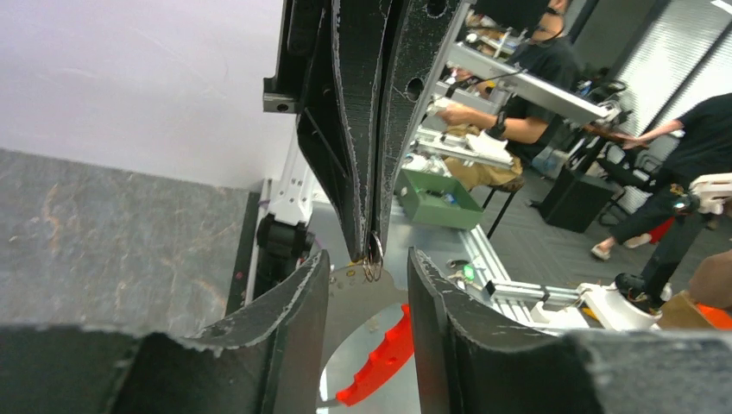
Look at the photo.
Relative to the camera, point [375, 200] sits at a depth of 16.6 cm.
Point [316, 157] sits 19.4 cm from the camera.
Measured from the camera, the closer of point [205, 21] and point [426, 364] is point [426, 364].
